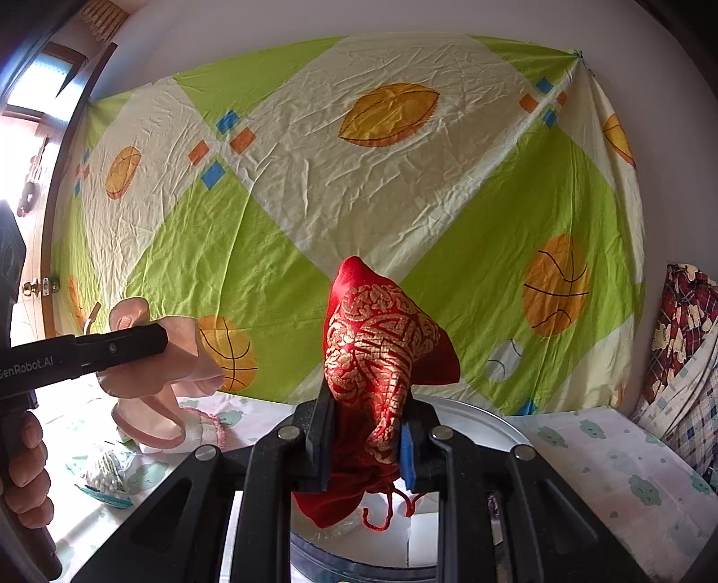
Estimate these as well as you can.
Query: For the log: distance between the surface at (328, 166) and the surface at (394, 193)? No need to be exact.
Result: ~10 centimeters.
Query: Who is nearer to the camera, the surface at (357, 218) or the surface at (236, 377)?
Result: The surface at (357, 218).
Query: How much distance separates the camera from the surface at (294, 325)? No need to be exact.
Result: ~39 centimeters.
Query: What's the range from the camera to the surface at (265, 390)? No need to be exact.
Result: ~44 centimeters.
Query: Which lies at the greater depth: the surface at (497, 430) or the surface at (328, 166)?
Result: The surface at (328, 166).
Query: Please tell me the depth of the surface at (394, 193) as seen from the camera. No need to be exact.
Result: ~35 centimeters.
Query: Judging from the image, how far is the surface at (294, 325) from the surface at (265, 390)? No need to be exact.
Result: ~14 centimeters.
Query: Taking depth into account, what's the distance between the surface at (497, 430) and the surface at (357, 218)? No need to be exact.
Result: ~32 centimeters.
